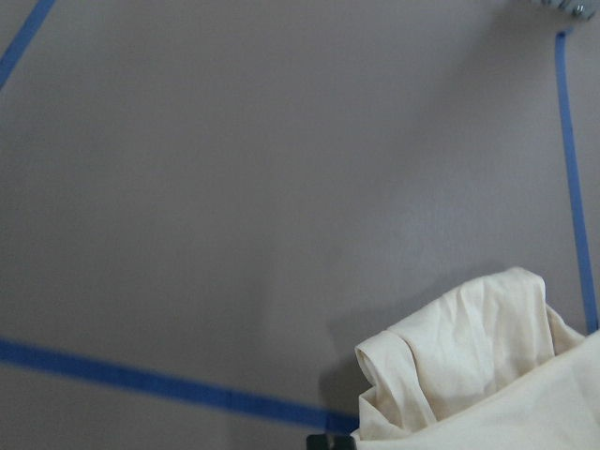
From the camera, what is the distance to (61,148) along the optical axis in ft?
0.845

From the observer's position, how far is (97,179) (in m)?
0.254

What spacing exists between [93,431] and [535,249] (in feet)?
0.932

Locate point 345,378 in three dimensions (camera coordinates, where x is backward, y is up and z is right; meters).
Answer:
(-0.234, -0.081, 0.024)

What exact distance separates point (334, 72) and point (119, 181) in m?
0.173

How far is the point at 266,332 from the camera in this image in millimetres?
236

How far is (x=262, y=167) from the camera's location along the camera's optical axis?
28.0 centimetres

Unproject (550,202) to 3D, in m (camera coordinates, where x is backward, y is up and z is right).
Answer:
(-0.316, 0.019, 0.182)

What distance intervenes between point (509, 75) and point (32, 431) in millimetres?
404

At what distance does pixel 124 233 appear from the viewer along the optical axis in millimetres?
244

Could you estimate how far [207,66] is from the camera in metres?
0.304

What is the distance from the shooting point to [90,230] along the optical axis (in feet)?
0.790

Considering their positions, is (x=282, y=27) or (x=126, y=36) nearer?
(x=126, y=36)

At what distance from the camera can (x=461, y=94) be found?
1.125 ft

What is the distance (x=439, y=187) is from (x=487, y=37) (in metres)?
0.169

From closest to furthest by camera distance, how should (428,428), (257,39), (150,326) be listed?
(428,428) → (150,326) → (257,39)

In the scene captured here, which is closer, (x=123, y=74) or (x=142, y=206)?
(x=142, y=206)

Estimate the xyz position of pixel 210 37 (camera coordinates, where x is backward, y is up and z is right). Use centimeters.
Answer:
(-31.5, 13.8, -6.5)

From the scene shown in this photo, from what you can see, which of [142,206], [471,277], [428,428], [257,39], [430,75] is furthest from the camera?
[430,75]

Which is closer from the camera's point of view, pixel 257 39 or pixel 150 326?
pixel 150 326

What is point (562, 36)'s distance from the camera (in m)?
0.398

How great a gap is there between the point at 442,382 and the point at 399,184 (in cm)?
13.3

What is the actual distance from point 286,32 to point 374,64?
0.072m
